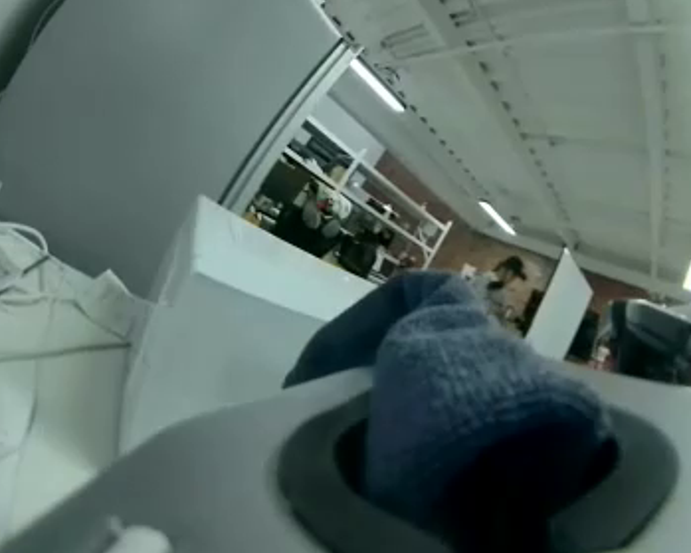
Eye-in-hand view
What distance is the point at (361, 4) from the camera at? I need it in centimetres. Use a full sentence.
In this image, the depth of the point at (361, 4) is roughly 205.1 cm.

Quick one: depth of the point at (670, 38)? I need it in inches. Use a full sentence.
Seen from the camera, the point at (670, 38) lies at a depth of 23.3 in.

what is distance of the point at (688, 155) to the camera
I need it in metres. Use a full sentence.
Looking through the camera, the point at (688, 155) is about 1.087 m away.

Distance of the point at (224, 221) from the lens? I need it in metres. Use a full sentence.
Measured from the camera, the point at (224, 221) is 0.421 m away.

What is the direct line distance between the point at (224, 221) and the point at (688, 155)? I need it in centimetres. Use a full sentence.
The segment joining the point at (224, 221) and the point at (688, 155) has a length of 273.5 cm.

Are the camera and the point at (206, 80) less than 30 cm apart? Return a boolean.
false

